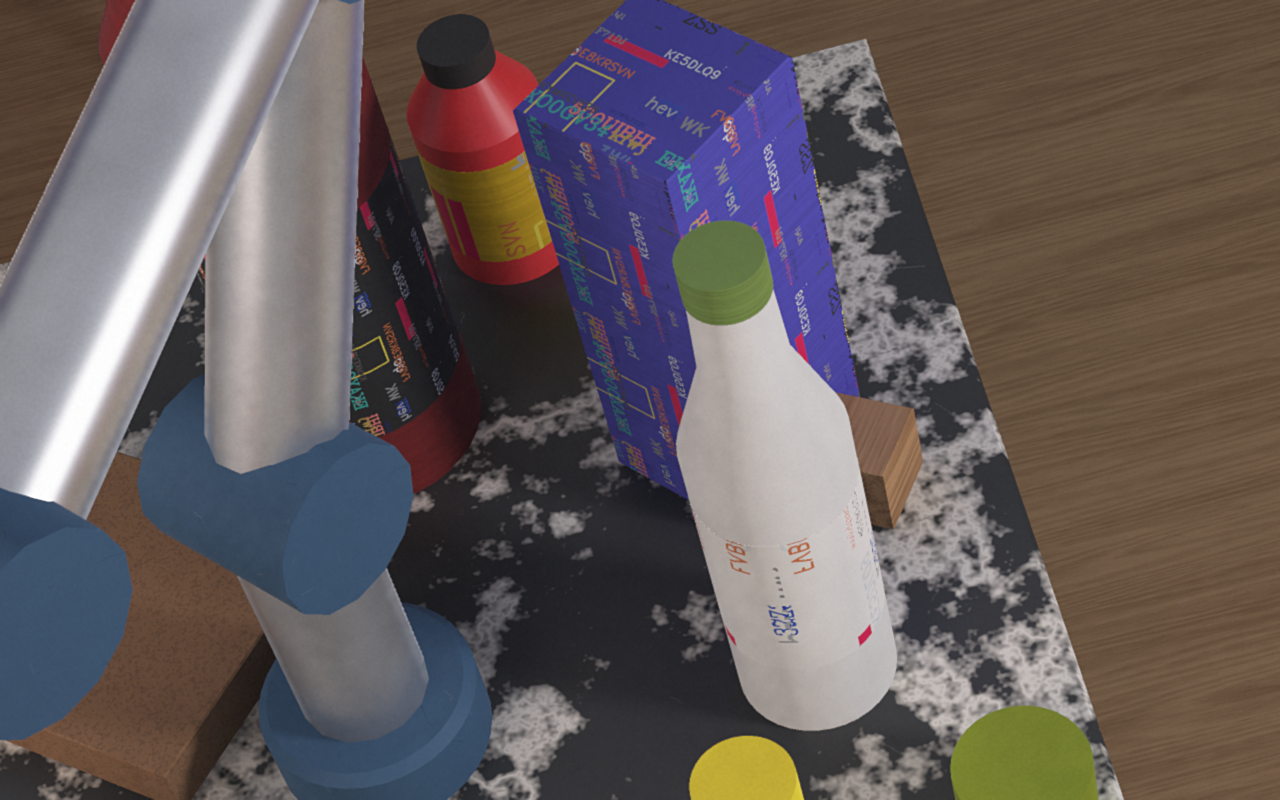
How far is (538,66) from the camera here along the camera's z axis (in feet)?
7.576

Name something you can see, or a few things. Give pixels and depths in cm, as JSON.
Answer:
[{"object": "box", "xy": [658, 172], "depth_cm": 103.0}]

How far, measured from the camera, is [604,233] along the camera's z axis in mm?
1083

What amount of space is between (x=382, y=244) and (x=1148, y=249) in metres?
1.049

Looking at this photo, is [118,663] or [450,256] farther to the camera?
[450,256]

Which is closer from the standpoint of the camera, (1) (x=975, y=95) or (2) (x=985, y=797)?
(2) (x=985, y=797)

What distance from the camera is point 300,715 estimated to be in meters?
1.122

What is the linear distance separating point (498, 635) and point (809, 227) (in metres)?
0.203

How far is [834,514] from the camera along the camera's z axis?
103.2 cm

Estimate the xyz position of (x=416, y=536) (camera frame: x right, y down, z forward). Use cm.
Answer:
(-9.0, 5.5, 121.1)

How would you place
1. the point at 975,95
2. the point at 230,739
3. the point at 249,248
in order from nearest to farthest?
the point at 249,248, the point at 230,739, the point at 975,95

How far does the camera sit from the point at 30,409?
2.693ft

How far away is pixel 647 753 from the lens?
1126 millimetres

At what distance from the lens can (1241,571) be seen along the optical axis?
1900mm

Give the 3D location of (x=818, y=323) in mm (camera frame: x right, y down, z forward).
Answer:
(68, -29, 1147)

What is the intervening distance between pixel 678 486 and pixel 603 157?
0.194m

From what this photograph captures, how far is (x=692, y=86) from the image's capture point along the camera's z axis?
105.3cm

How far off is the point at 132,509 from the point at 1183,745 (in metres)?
0.829
